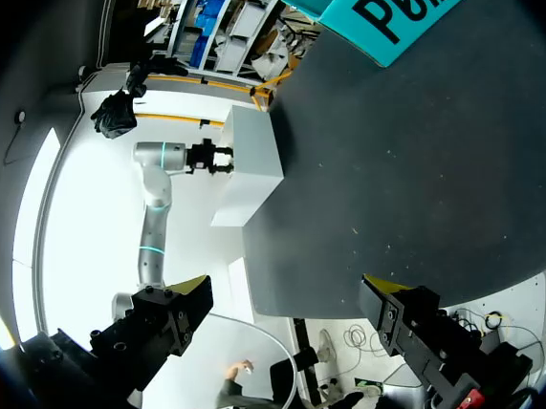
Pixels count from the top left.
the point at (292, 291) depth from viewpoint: 492 mm
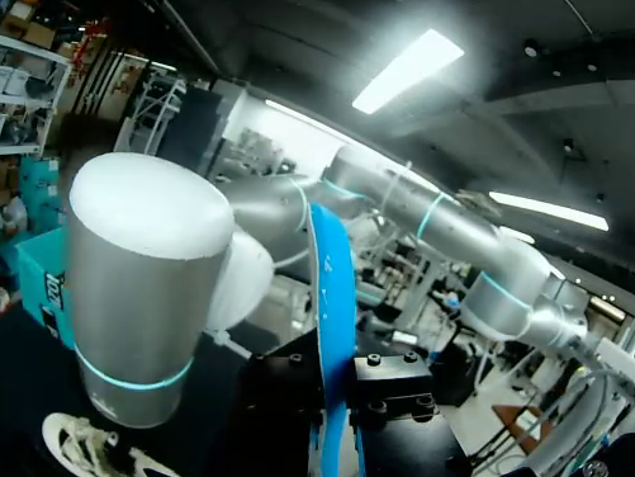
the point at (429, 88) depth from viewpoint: 2820 mm
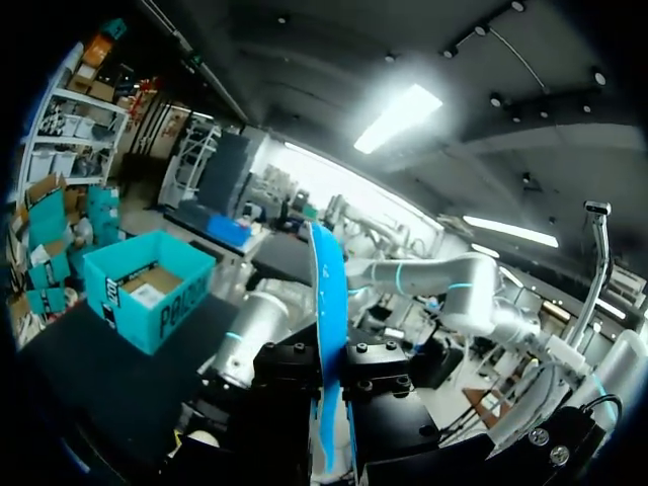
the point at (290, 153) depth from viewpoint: 4775 mm
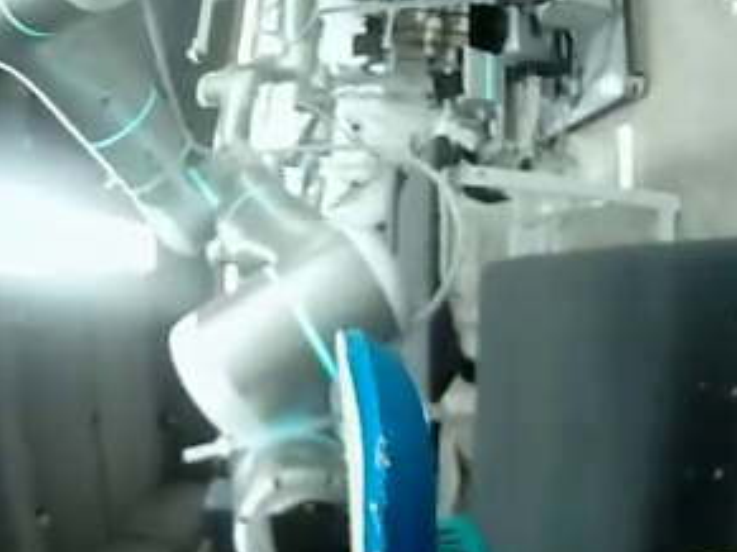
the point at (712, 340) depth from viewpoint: 225 mm
